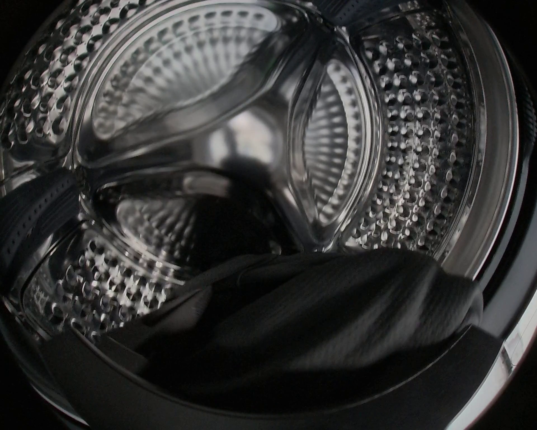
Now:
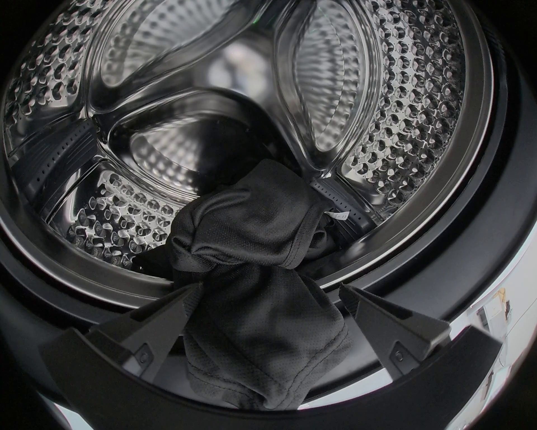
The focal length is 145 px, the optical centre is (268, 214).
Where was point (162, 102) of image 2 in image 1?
[157, 171]
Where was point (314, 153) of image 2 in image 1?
[316, 227]
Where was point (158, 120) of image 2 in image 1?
[150, 190]
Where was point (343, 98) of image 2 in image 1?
[344, 169]
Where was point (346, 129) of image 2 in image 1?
[347, 199]
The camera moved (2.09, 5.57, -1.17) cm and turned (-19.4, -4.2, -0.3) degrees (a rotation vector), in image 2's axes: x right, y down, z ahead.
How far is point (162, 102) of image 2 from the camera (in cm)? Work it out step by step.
Same point in image 1: (157, 171)
Lens distortion: too large to triangulate
Depth ≈ 13.9 cm
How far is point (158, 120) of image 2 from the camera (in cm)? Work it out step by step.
Same point in image 1: (150, 190)
Lens distortion: too large to triangulate
Depth ≈ 15.9 cm
